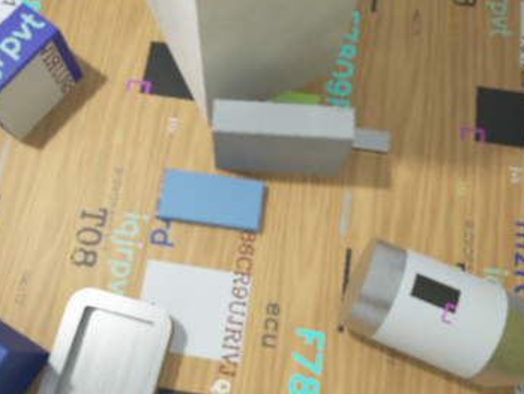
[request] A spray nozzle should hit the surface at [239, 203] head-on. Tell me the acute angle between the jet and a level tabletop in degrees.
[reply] 90°
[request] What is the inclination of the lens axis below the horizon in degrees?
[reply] 71°
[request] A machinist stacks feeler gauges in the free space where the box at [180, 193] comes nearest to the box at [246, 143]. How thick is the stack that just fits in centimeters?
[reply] 0.6 centimetres
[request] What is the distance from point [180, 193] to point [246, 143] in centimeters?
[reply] 4.9 centimetres
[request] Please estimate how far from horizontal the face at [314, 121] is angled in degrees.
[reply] 0°
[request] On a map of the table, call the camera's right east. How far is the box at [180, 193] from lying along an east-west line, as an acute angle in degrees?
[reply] 7°
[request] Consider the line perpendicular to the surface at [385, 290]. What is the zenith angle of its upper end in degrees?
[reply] 13°
